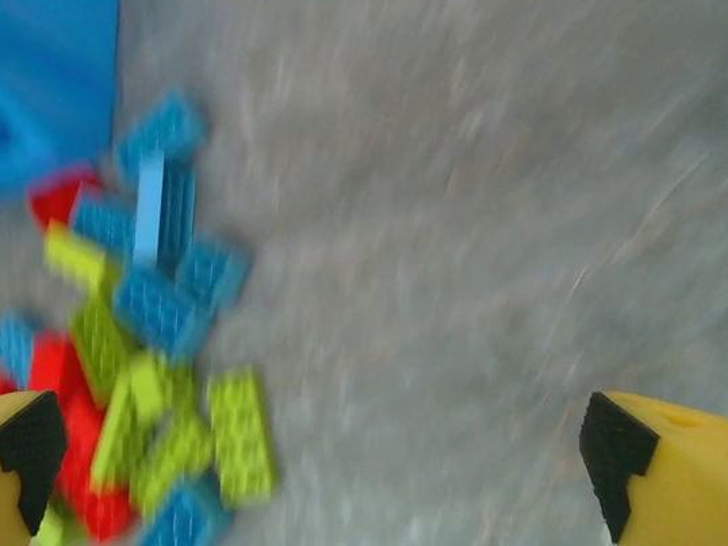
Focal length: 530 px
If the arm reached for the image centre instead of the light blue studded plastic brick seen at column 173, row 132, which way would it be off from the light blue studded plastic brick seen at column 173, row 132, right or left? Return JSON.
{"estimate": "right"}
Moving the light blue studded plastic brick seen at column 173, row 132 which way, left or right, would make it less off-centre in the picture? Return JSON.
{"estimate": "right"}
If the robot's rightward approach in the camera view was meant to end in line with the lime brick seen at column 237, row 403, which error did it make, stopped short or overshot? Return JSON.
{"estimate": "overshot"}
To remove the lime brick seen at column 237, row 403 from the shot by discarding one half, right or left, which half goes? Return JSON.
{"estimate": "left"}
